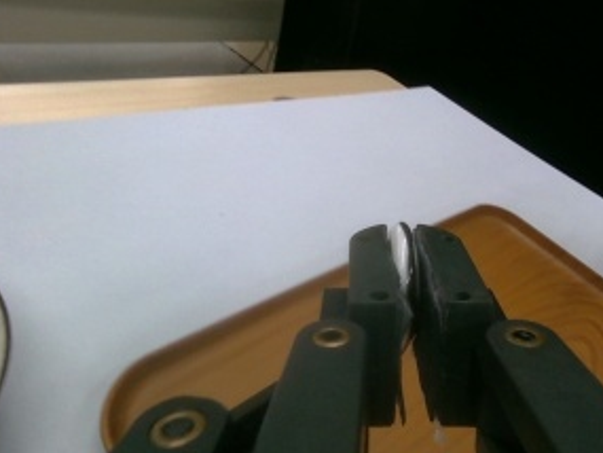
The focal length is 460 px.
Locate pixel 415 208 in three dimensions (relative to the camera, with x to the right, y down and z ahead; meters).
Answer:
(0.104, -0.016, 0.406)

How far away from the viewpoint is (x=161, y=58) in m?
1.84

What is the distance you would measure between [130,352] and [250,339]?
0.06 metres

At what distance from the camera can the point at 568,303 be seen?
34.7 centimetres

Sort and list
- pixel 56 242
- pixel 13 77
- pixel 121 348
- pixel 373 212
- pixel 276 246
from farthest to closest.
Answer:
pixel 13 77 → pixel 373 212 → pixel 276 246 → pixel 56 242 → pixel 121 348

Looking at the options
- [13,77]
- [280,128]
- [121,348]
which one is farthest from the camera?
[13,77]

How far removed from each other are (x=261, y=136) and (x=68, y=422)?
290mm

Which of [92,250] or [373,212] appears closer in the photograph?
[92,250]

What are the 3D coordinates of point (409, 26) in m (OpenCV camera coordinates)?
(0.310, -0.572, 1.293)

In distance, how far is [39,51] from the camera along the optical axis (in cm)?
151.7

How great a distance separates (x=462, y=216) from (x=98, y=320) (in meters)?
0.29

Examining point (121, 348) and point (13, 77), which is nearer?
point (121, 348)

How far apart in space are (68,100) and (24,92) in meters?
0.03

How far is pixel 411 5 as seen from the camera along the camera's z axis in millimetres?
1273

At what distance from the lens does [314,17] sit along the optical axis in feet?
4.52

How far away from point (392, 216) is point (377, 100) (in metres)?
0.24

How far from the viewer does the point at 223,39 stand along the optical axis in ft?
5.43

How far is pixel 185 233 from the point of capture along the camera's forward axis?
1.032ft

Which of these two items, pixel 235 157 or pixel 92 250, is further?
pixel 235 157

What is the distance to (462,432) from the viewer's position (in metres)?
0.24

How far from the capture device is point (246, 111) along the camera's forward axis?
1.535 feet

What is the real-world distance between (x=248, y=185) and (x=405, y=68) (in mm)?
1114

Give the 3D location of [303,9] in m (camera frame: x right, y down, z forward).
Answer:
(0.010, -0.630, 1.352)
